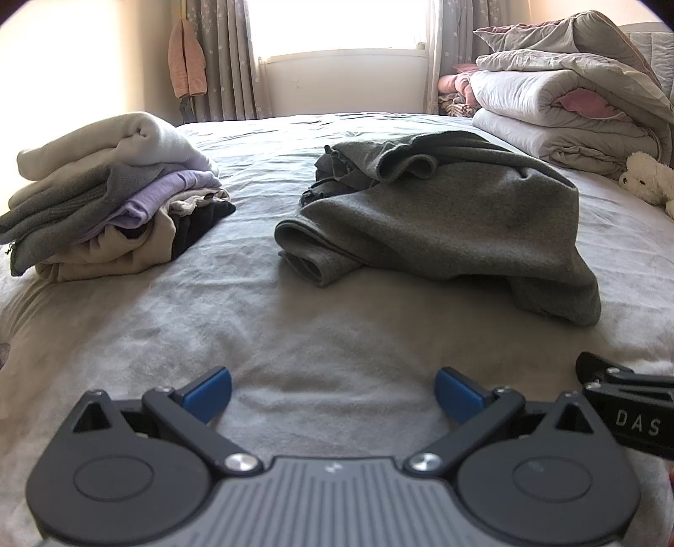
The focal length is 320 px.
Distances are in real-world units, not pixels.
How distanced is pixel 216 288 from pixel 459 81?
1.910 metres

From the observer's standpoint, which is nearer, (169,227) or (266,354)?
(266,354)

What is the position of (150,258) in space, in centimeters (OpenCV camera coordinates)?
(-14.7, -3.0, 22.2)

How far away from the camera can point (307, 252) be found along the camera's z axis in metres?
0.192

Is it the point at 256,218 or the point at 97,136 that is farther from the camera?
the point at 256,218

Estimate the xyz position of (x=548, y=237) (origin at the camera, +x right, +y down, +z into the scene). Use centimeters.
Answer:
(12.7, -3.5, 15.2)

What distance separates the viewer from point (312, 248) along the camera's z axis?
0.649ft

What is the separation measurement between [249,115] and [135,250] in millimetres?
2290

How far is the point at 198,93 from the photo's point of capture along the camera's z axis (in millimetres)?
1813

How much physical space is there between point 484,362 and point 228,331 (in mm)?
135

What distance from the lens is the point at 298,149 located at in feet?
1.815

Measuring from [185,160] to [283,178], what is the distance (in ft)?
0.519

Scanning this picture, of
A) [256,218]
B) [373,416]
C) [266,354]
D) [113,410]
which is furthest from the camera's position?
[256,218]

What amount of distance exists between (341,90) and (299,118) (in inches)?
45.95

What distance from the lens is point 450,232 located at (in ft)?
0.596

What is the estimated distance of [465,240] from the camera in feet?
0.573

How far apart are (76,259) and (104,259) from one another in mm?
33

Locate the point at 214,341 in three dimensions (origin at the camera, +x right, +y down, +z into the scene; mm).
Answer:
(-63, 24, 159)

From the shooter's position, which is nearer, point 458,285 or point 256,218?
point 458,285

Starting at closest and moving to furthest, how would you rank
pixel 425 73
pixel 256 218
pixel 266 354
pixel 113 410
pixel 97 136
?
pixel 113 410
pixel 266 354
pixel 97 136
pixel 256 218
pixel 425 73

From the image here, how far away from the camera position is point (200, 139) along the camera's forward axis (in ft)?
3.005

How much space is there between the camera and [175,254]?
0.236 meters

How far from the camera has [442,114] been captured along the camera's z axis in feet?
5.814
